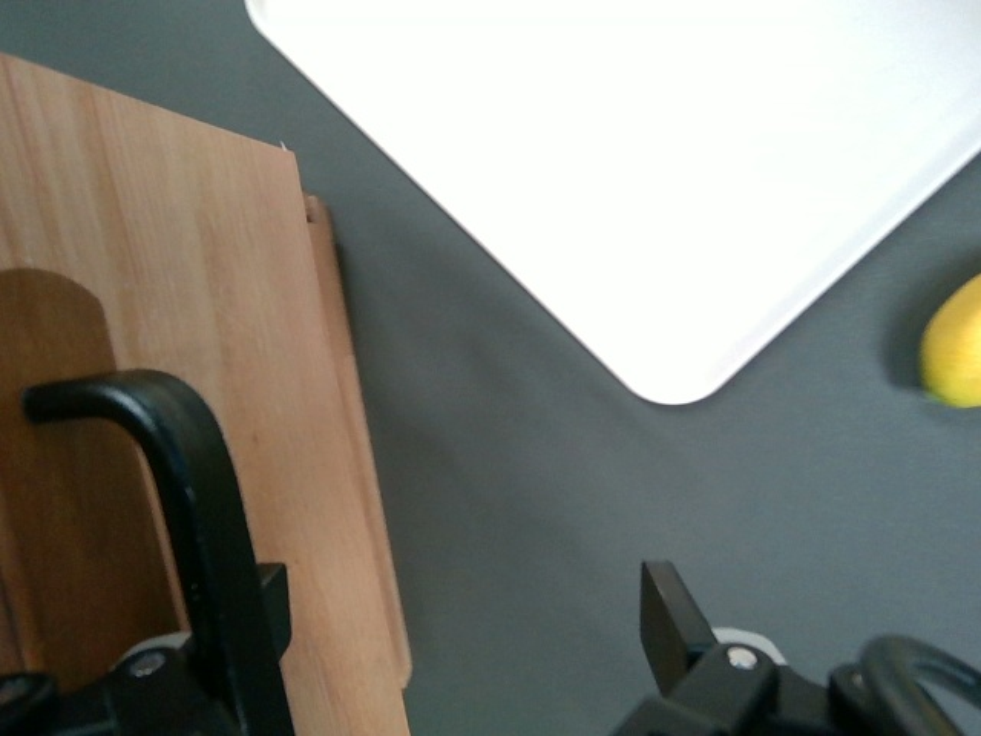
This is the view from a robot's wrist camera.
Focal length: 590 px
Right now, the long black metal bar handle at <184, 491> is 75 millimetres from the gripper tips.
